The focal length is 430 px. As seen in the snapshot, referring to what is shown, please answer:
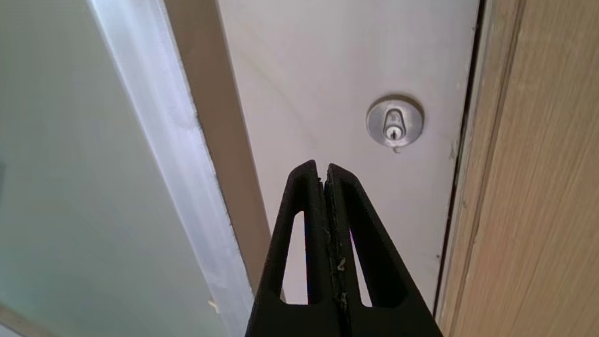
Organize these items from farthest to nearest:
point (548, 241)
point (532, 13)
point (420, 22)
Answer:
1. point (420, 22)
2. point (548, 241)
3. point (532, 13)

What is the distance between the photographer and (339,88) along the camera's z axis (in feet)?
1.153

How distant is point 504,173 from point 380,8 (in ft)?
0.515

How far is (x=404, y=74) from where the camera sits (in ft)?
1.075

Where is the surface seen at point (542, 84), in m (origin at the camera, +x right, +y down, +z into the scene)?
(0.093, -0.032, 0.170)

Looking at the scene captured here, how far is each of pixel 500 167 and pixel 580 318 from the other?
120 mm

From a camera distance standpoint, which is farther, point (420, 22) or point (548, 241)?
point (420, 22)

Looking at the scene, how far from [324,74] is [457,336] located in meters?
0.215

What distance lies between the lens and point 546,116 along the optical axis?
17.8 centimetres

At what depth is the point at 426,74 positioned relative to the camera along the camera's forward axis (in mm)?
323

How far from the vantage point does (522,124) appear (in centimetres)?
18.3

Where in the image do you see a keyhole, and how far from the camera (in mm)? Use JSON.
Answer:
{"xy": [394, 122], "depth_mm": 353}

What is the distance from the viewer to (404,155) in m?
0.372

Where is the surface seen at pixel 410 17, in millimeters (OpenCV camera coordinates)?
(75, -102, 302)

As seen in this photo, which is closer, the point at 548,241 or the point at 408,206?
the point at 548,241

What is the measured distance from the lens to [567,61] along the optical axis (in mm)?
162

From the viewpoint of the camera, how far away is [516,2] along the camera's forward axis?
157 mm
